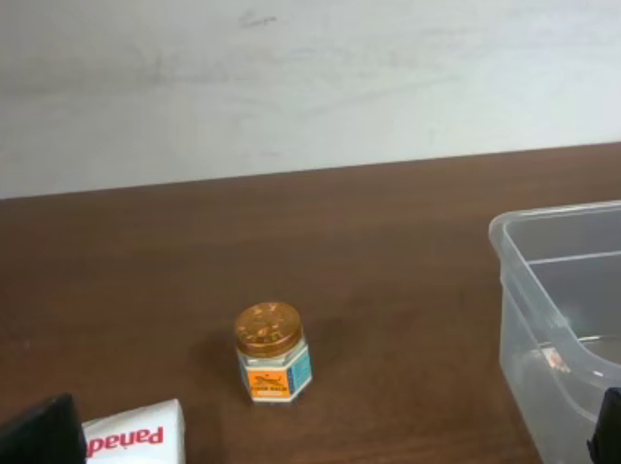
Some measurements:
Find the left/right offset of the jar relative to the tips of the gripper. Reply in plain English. Best guess: 0.043 meters to the left.
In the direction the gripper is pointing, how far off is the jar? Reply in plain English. Something like 0.173 meters.
